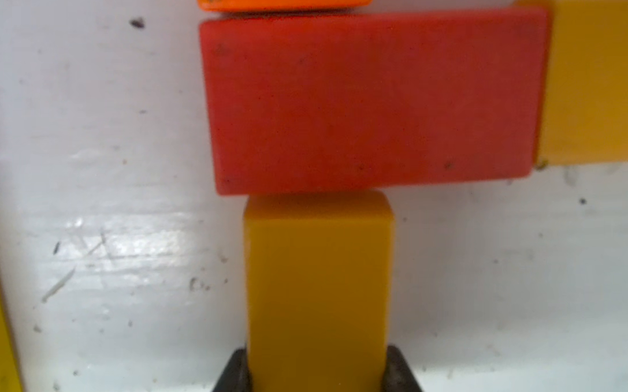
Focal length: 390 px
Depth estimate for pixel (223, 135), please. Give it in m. 0.068m.
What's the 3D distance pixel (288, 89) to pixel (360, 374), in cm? 5.7cm.
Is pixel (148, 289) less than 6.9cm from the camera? No.
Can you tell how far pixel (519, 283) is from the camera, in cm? 10.3cm.
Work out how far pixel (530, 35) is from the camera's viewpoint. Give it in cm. 6.7cm.
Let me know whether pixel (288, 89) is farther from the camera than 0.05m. Yes.
